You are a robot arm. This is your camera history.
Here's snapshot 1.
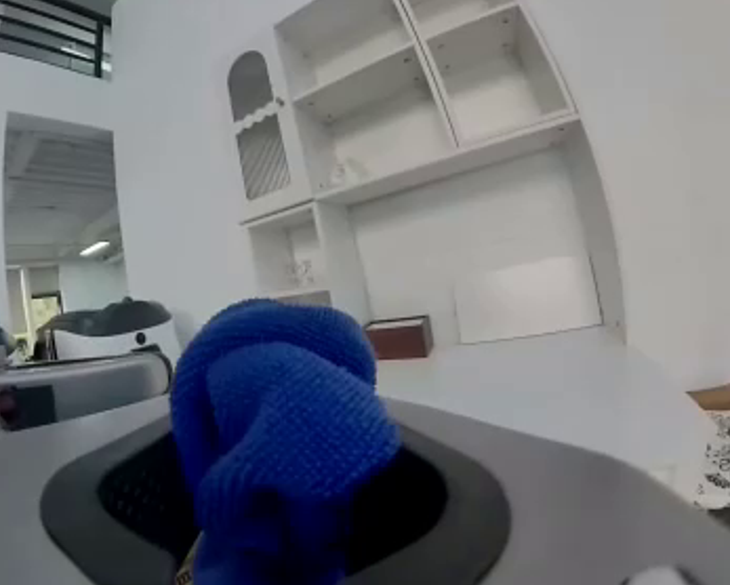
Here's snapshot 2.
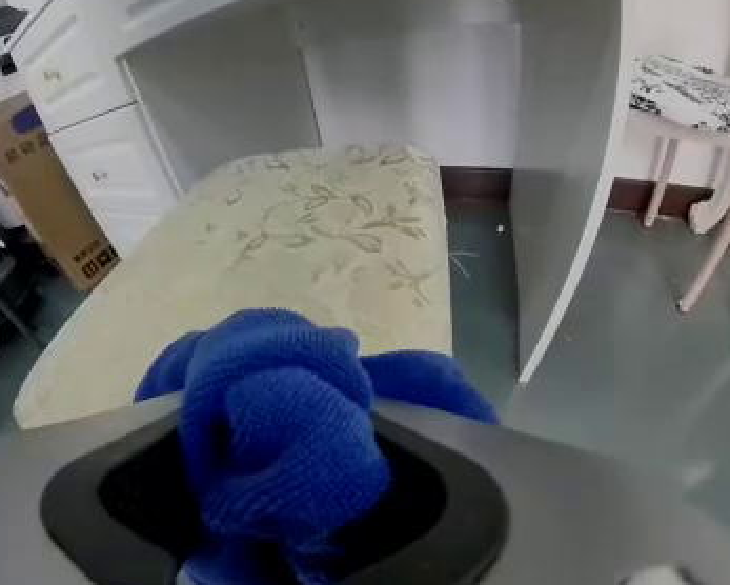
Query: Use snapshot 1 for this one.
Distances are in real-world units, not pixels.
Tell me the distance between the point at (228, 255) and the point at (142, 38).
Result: 1.729 meters.
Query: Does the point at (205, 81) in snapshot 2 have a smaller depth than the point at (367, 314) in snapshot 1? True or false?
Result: True.
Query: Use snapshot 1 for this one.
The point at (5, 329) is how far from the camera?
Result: 0.995 meters.
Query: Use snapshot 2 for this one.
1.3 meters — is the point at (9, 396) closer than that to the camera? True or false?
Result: True.
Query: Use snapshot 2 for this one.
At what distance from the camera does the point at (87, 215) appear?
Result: 0.772 meters.
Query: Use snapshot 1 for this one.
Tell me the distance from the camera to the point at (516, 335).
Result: 0.951 meters.
